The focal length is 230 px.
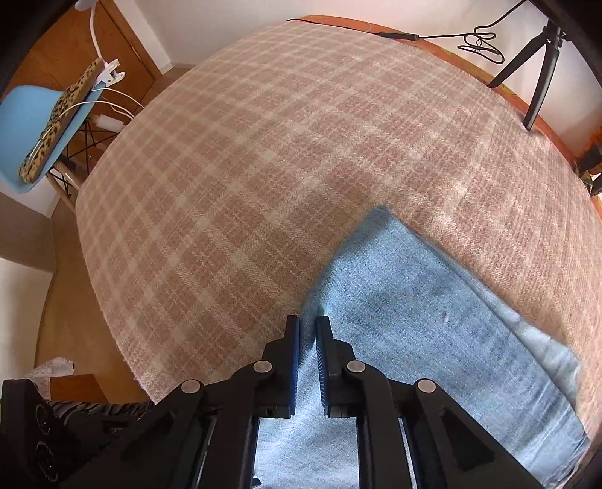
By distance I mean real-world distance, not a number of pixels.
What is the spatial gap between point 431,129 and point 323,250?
0.16 m

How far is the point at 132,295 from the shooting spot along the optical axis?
0.570 ft

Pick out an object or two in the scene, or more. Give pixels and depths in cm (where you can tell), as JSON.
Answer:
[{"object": "plaid blanket", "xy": [282, 151], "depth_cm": 18.3}, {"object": "blue chair", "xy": [24, 119]}, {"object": "pants", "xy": [433, 320], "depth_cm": 12.5}, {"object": "cable", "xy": [482, 41]}, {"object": "black tripod", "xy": [547, 64]}]

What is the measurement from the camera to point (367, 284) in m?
0.13

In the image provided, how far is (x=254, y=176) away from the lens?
7.08 inches

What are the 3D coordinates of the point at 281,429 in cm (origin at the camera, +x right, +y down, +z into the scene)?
(-1.4, 11.1, 12.3)

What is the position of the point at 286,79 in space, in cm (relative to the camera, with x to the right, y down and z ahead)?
(-2.1, -21.4, 21.2)

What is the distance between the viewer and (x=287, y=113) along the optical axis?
0.19m

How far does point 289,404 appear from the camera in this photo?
6.6cm

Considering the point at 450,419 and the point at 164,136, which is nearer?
the point at 450,419

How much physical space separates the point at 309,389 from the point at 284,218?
119 millimetres

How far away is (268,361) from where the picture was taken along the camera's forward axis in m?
0.09

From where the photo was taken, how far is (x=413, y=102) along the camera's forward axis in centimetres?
18.1

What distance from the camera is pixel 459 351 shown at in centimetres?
11.8

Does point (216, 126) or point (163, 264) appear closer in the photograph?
point (163, 264)

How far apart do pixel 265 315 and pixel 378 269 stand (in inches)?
3.18

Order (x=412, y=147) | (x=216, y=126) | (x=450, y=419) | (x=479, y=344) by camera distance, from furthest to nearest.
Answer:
(x=216, y=126), (x=412, y=147), (x=479, y=344), (x=450, y=419)

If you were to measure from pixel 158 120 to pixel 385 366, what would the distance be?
380mm
